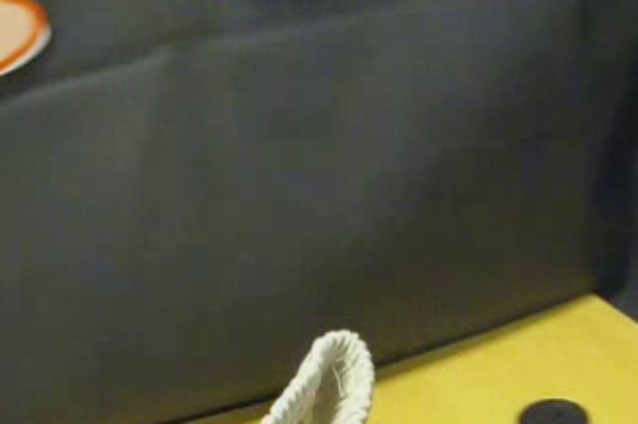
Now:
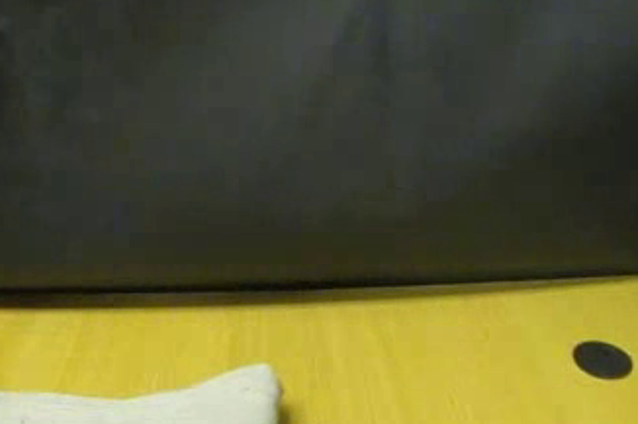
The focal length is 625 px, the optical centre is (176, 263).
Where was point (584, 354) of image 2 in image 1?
[530, 421]
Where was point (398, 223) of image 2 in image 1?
[283, 327]
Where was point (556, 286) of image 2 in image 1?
[485, 342]
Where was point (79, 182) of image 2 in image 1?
out of view
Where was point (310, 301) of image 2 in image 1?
out of view
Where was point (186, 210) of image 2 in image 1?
[44, 367]
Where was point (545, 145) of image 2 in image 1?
[426, 196]
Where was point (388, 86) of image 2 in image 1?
[221, 182]
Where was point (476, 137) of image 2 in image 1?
[342, 211]
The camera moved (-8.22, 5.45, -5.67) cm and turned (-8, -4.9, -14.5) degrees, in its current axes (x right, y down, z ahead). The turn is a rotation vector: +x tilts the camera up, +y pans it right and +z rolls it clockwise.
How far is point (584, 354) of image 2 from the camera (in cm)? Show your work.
Same point in image 1: (530, 421)
Lens distortion: too large to triangulate
Depth ≈ 44.8 cm
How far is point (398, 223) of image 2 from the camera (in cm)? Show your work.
Same point in image 1: (283, 327)
Lens distortion: too large to triangulate
Depth ≈ 52.8 cm
